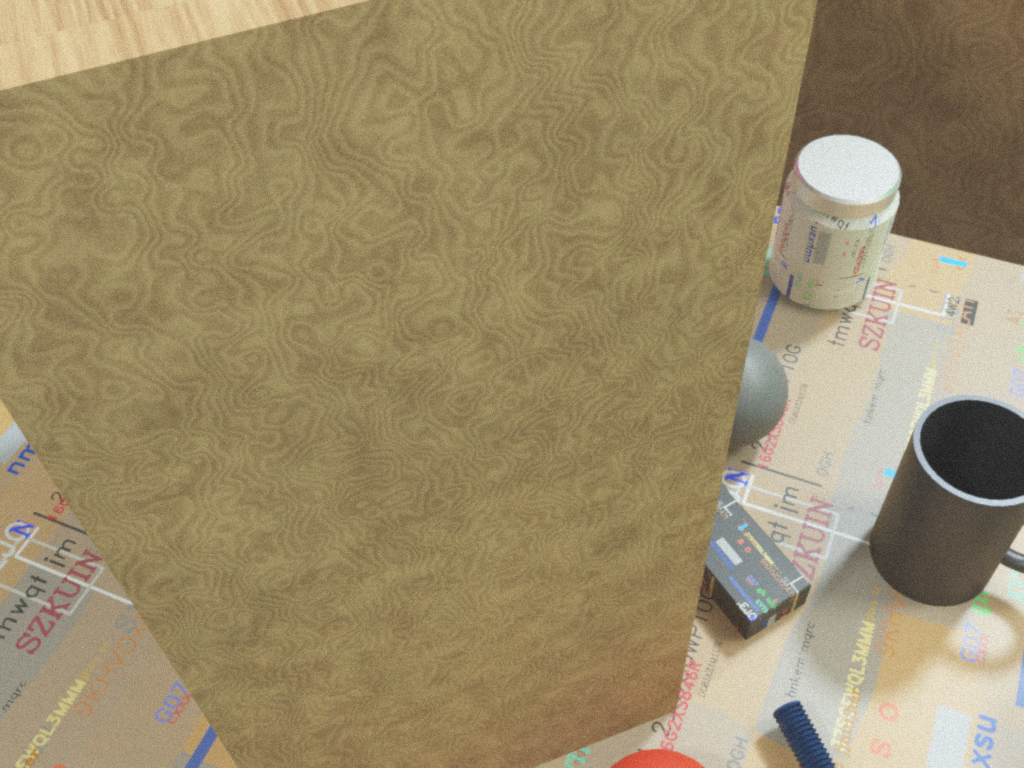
From the camera's point of view, is the jar near (x=834, y=221) more than 400mm away?
=> Yes.
From where the camera is, is the surface at (x=201, y=161) the more distant one compared to the box near (x=749, y=571)?
=> No.
From the camera's point of view, is the surface at (x=836, y=190) or the surface at (x=265, y=53) farther away?
=> The surface at (x=836, y=190).
Which is the more faraway one, the surface at (x=246, y=21) or the surface at (x=698, y=590)?
=> That's the surface at (x=698, y=590).
closest to cam between the surface at (x=977, y=488) and the surface at (x=350, y=717)?
=> Should be the surface at (x=350, y=717).
need distance the box near (x=749, y=571) to the jar near (x=834, y=221)
=> Roughly 225mm.
